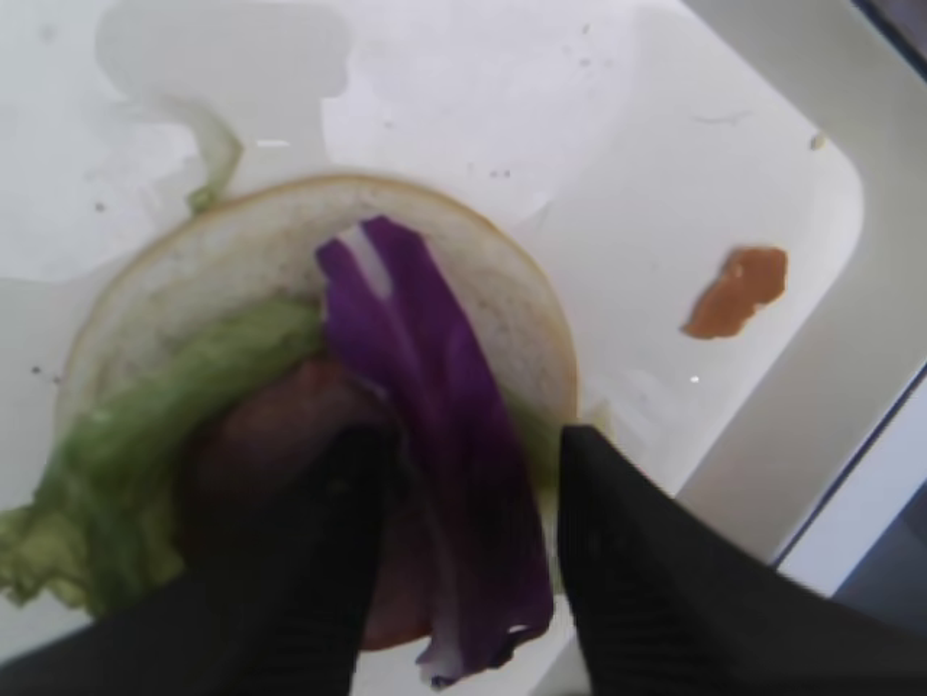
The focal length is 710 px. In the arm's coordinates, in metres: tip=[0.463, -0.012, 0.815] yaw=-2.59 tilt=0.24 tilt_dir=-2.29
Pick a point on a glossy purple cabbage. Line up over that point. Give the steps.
Glossy purple cabbage: at (433, 480)
Going straight down, the gripper lands at: (471, 478)
Gap right in the image: about -0.008 m
Gap up in the image: about 0.006 m
Image right, in the arm's axes = (cos(yaw), sin(yaw)) = (cos(-2.59), sin(-2.59)) = (-0.852, -0.524)
Image up, in the arm's axes = (-sin(yaw), cos(yaw)) = (0.524, -0.852)
Move = gap right * image right + gap up * image up = -0.008 * (-0.852, -0.524) + 0.006 * (0.524, -0.852) = (0.010, -0.001) m
Target = tip + move = (0.463, -0.012) + (0.010, -0.001) = (0.473, -0.013) m
Distance to move = sqrt(0.010^2 + (-0.001)^2) = 0.010 m
Lined up before moving (within 0.02 m)? 0.010 < 0.02, so yes
